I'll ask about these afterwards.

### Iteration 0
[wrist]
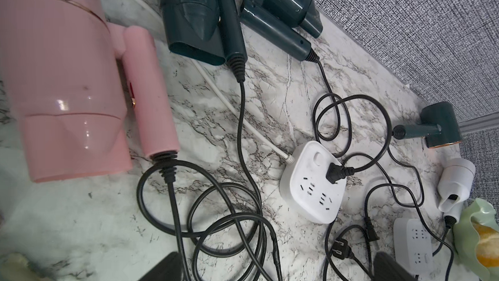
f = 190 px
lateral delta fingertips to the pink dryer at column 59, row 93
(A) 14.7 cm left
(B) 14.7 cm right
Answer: A
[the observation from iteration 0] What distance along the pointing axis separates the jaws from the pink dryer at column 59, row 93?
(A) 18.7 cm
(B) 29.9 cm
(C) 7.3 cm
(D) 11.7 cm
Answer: C

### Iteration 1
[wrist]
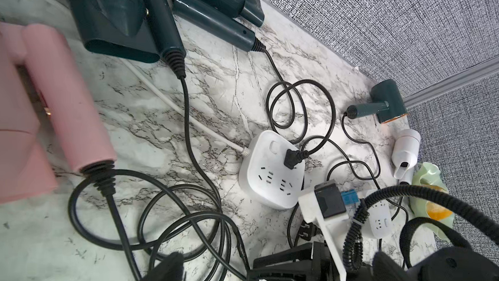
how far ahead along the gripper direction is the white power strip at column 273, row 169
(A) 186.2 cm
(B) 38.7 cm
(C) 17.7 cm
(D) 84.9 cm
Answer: C

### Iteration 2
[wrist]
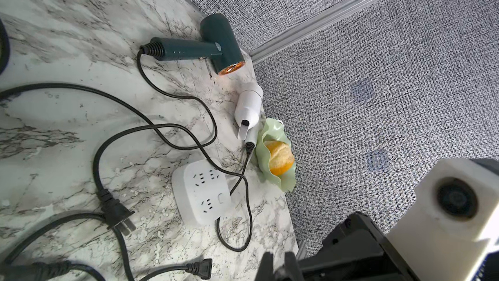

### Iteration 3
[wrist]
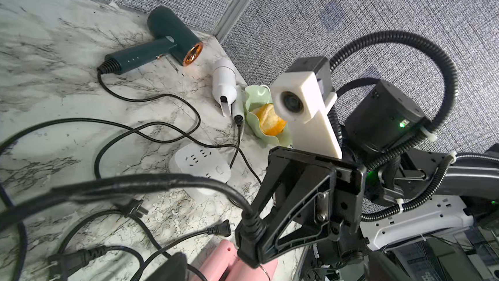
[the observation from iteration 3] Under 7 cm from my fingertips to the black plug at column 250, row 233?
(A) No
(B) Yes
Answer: B
